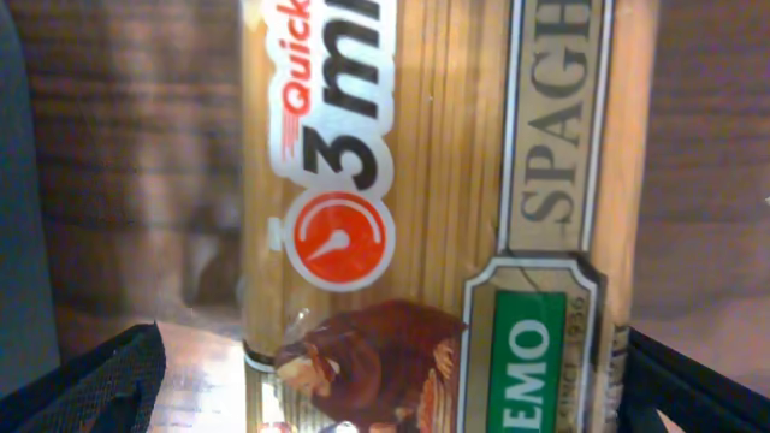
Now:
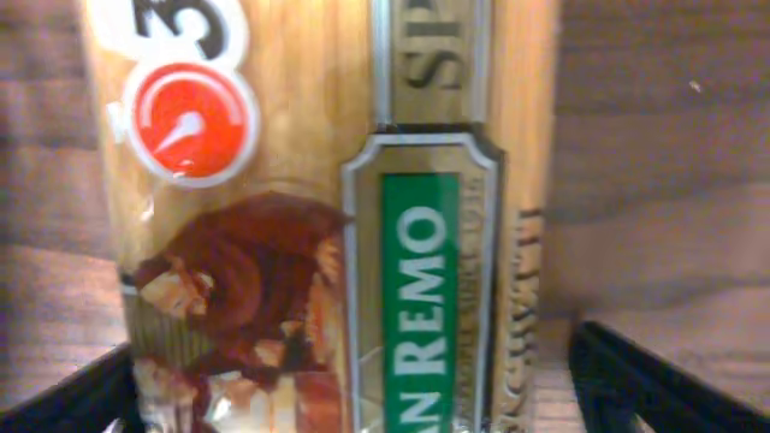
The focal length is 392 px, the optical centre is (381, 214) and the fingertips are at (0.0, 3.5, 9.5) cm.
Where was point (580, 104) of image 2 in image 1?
[658, 214]
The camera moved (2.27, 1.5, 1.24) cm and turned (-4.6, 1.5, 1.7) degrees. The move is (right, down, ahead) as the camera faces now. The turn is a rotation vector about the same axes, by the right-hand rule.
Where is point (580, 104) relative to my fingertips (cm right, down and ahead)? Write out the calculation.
Same point in image 1: (658, 214)
Lens distortion: small
With the camera's turn undone = (658, 214) rotated by (4.6, -1.5, -1.7) degrees = (643, 175)
Shift in y = 175 − 104 = 71 px
Pixels from centre = 175 − 214 = -39 px
Depth = (focal length × move down − pixels from centre × move ahead) ÷ shift = (392 × 1.5 − (-39) × 1.24) ÷ 71 = (588 − (-48.36)) ÷ 71 = 636.36 ÷ 71 = 9.0 cm
Right of the camera = (x − centre x) × depth ÷ focal length = (580 − 381) × 9.0 ÷ 392 = 4.6 cm
Down from the camera = (y − centre y) × depth ÷ focal length = (104 − 214) × 9.0 ÷ 392 = -2.5 cm
Offset = (right, down, depth) − fingertips = (4.6, -2.5, 9.0) − (0.0, 3.5, 9.5) = (4.6, -6.0, -0.5) cm
If I closed now, would that point be between the fingertips? no
